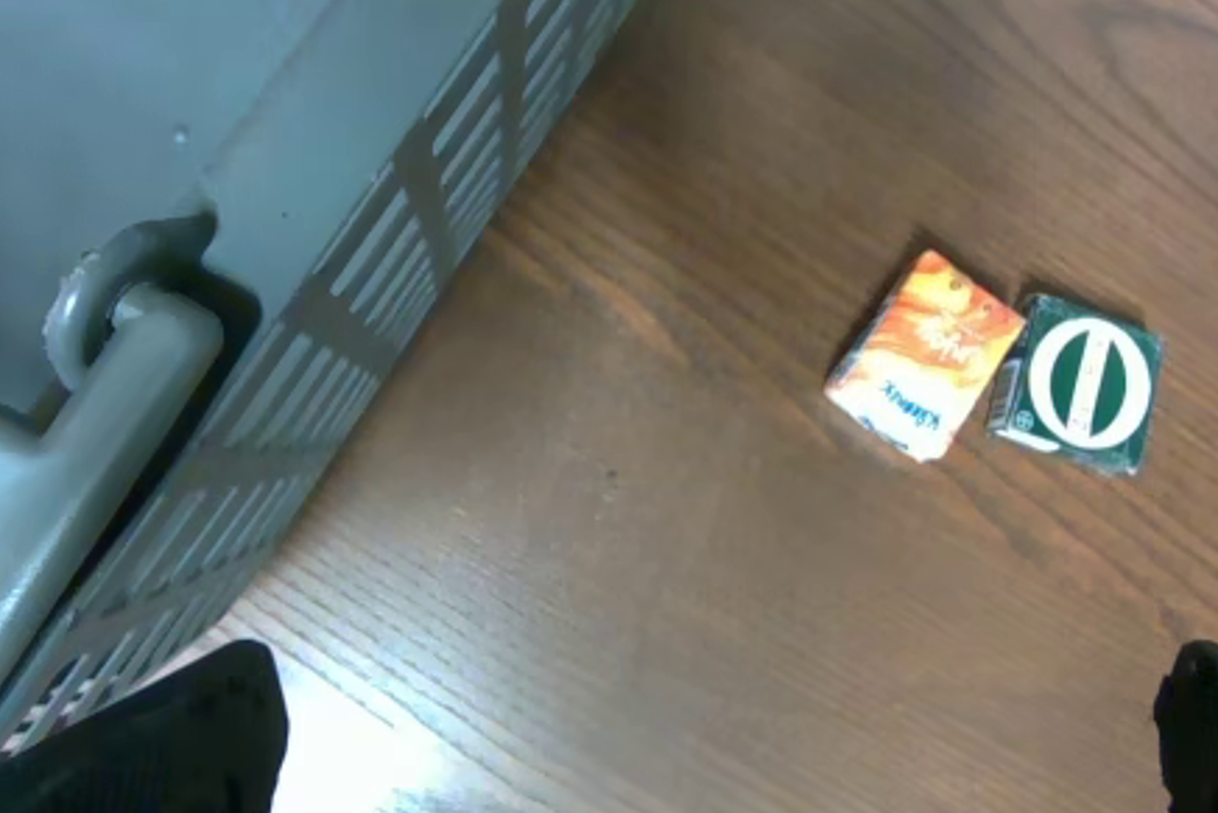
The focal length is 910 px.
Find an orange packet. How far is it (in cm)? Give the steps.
Position in the image: (914, 372)
Edge pixels: (876, 430), (976, 289)
Apparent size = √((976 − 876)² + (430 − 289)²) = 173 px
Physical size ≈ 7.3 cm
Distance from the camera = focal length × physical size / apparent size = 910 × 7.3 / 173 = 38.4 cm
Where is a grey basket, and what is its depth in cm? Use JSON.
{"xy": [462, 15], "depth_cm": 18.2}
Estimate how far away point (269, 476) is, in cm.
25.2
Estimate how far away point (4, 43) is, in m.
0.354
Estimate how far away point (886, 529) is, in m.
0.391
